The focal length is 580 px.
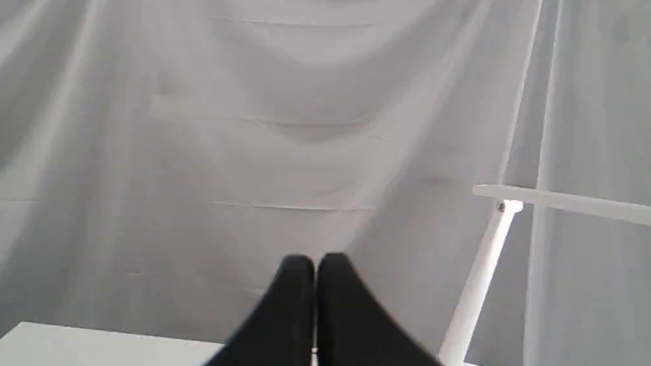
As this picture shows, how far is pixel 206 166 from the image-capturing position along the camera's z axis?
1735mm

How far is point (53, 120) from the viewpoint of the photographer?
1.726 m

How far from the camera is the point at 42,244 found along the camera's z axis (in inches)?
72.14

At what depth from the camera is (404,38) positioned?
156.9 cm

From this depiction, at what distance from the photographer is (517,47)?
1.539 metres

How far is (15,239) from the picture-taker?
5.974 ft

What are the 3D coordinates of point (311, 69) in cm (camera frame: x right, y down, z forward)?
(-3.9, -32.2, 163.3)

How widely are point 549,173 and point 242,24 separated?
0.952 m

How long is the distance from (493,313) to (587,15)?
2.761 ft

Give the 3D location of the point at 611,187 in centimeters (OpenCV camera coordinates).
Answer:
(76.1, 1.1, 158.1)

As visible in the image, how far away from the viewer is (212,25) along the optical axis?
5.413ft

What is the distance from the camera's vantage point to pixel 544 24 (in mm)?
1531

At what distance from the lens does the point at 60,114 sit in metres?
1.714

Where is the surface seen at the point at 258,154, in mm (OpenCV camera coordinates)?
(-197, -84, 1706)

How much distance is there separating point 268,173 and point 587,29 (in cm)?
94.6

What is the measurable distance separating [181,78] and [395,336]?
5.585 feet

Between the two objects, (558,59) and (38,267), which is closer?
(558,59)

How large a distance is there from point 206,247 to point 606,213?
1343 mm

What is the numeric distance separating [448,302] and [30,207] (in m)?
1.294

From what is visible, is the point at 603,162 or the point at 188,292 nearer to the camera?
the point at 603,162

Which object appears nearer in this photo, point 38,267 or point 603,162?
point 603,162
